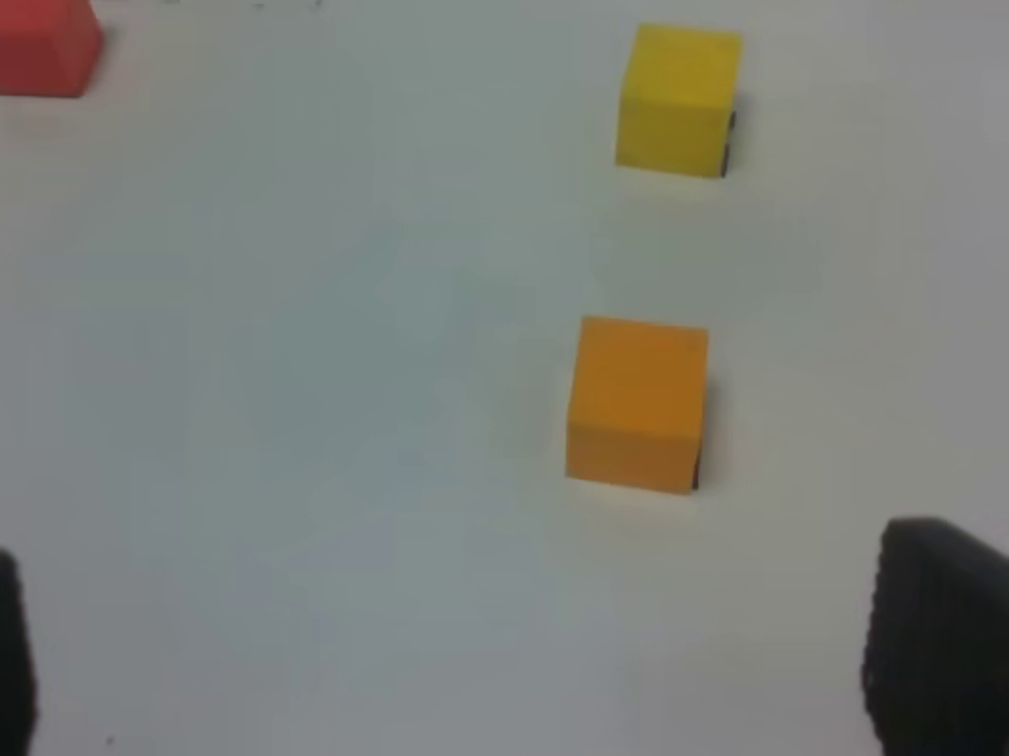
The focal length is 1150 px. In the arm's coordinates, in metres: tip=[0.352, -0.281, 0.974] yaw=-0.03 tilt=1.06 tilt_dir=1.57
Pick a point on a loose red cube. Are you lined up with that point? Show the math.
Loose red cube: at (29, 31)
Going straight down, the gripper lands: below the picture
Error right in the picture ≈ -0.154 m
Error up in the picture ≈ 0.319 m
Picture right, in the arm's axes = (cos(yaw), sin(yaw)) = (cos(-0.03), sin(-0.03)) = (1.000, -0.030)
Picture up, in the arm's axes = (-sin(yaw), cos(yaw)) = (0.030, 1.000)
Move = error right × picture right + error up × picture up = -0.154 × (1.000, -0.030) + 0.319 × (0.030, 1.000) = (-0.144, 0.324) m
Target = tip + move = (0.352, -0.281) + (-0.144, 0.324) = (0.208, 0.043) m
Distance to move = √((-0.144)² + 0.324²) = 0.355 m
Lined up (within 0.02 m)? 0.355 ≥ 0.02, so no
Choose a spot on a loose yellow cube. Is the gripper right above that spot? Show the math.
Loose yellow cube: at (678, 100)
Going straight down, the gripper lands: below the picture
Error right in the picture ≈ 0.091 m
Error up in the picture ≈ 0.266 m
Picture right, in the arm's axes = (cos(yaw), sin(yaw)) = (cos(-0.03), sin(-0.03)) = (1.000, -0.030)
Picture up, in the arm's axes = (-sin(yaw), cos(yaw)) = (0.030, 1.000)
Move = error right × picture right + error up × picture up = 0.091 × (1.000, -0.030) + 0.266 × (0.030, 1.000) = (0.099, 0.263) m
Target = tip + move = (0.352, -0.281) + (0.099, 0.263) = (0.451, -0.018) m
Distance to move = √(0.099² + 0.263²) = 0.281 m
Lined up (within 0.02 m)? 0.281 ≥ 0.02, so no
